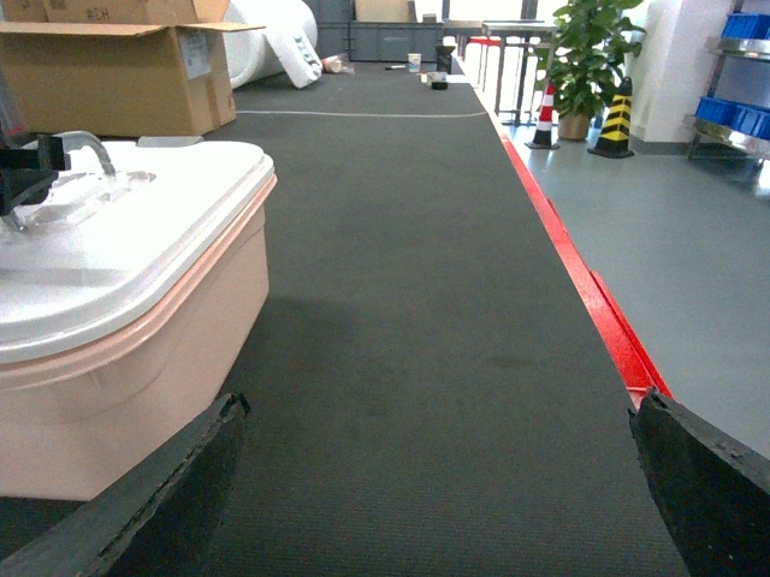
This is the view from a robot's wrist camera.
Q: How far off is the box seen at (158,362) from the hand's fingertips? No need to be exact. Tell me briefly.
A: Close to 23 centimetres.
